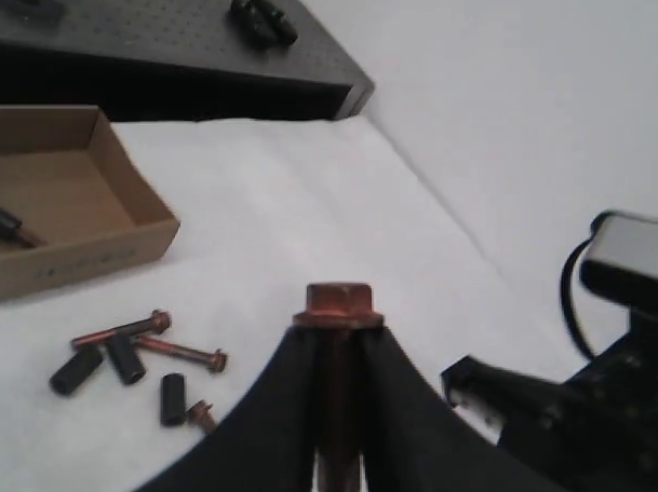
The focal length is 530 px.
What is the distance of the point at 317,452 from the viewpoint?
0.349ft

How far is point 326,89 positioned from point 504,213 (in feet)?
0.84

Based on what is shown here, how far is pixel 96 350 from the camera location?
34.2 centimetres

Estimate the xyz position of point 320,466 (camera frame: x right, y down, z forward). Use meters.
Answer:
(-0.002, 0.043, 0.106)

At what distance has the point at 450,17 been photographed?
0.75 m

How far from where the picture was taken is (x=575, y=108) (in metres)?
0.65

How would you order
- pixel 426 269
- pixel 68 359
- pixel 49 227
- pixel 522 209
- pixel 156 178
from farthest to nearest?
1. pixel 522 209
2. pixel 426 269
3. pixel 156 178
4. pixel 49 227
5. pixel 68 359

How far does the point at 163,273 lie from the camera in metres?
0.40

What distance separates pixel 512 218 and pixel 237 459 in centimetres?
61.5

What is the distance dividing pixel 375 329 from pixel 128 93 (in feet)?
1.42

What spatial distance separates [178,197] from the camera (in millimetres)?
438

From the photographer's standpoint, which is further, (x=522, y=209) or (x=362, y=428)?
(x=522, y=209)

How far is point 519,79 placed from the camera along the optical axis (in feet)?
2.27

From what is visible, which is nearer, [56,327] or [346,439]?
[346,439]

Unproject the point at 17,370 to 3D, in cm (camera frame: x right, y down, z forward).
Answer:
(-18.5, 7.4, 32.4)

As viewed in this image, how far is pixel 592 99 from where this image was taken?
0.62m

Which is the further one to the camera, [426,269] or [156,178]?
[426,269]

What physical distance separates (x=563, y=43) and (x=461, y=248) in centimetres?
29.2

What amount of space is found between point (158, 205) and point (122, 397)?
130mm

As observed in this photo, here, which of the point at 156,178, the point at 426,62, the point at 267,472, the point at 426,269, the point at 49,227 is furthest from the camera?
the point at 426,62

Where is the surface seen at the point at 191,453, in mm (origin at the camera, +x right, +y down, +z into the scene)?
(-18, 27, 72)

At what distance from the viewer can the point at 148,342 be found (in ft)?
1.19

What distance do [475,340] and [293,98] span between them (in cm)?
31.6
